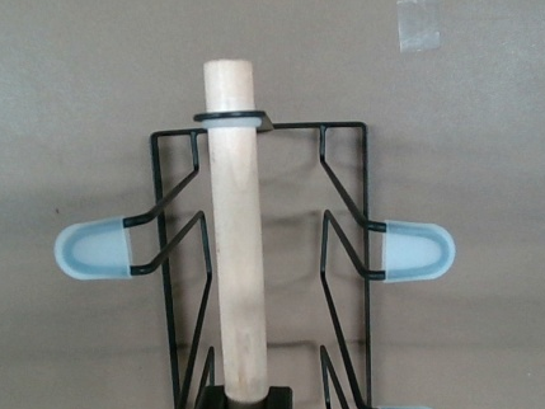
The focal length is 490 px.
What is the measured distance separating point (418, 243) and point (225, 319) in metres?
0.070

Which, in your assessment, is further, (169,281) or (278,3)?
(169,281)

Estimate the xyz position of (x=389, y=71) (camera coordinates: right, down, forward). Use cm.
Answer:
(7.1, -8.0, 30.1)

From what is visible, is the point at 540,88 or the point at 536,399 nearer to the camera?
the point at 540,88

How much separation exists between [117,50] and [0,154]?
100 mm

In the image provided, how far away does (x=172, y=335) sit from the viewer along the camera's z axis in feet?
1.063

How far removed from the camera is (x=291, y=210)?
313mm

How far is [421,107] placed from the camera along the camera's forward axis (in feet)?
0.993

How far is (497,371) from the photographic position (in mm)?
323

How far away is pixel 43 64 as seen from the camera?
0.305 m

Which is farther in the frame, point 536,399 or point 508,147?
point 536,399

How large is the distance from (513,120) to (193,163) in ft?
0.654

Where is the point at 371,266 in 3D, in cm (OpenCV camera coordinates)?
(6.4, 4.0, 31.5)

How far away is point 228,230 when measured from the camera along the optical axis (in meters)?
0.139

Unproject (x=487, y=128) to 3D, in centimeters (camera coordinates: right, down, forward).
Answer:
(13.2, -4.6, 30.3)

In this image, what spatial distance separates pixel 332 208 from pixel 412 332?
0.099 m

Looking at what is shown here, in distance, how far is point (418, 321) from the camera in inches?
12.59

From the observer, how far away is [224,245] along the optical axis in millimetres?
140

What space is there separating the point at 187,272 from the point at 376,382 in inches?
5.79

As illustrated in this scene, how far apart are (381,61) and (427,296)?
0.151 m

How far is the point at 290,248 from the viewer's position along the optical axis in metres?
0.316
